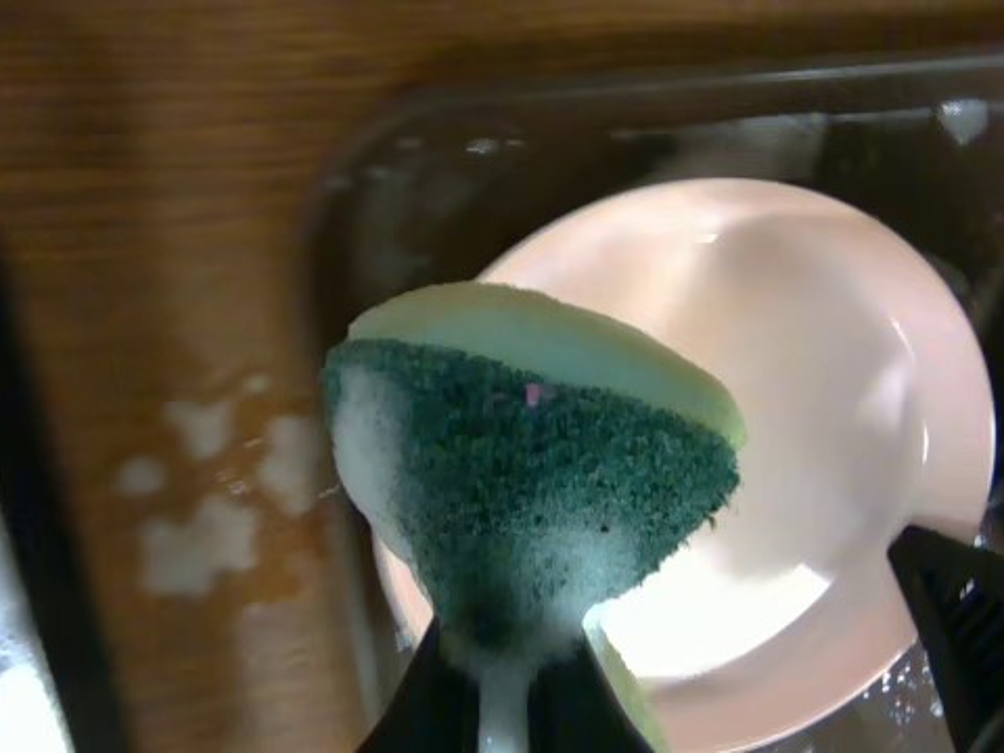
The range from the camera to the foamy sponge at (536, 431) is 0.073 m.
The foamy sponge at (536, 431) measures 0.041 m across.
